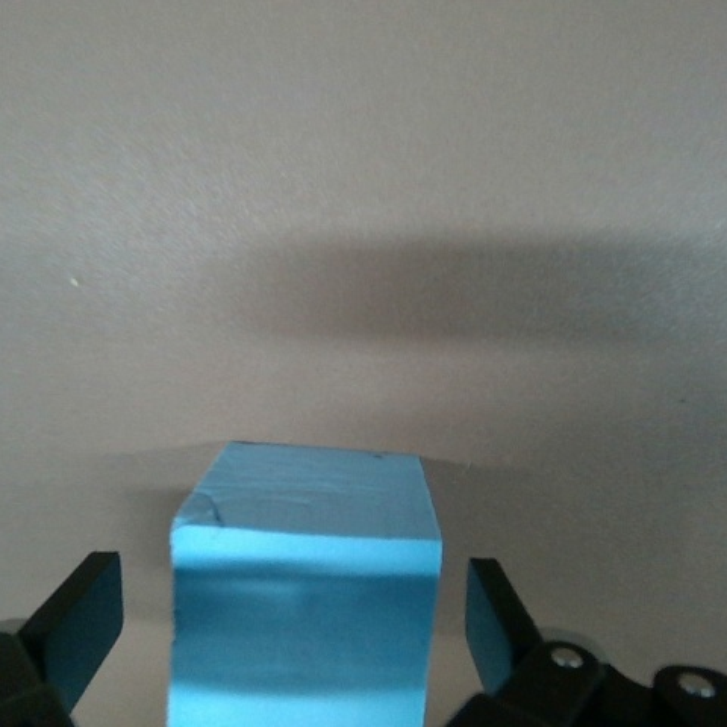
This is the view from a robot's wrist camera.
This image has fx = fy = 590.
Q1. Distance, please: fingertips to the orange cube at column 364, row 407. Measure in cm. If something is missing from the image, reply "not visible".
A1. not visible

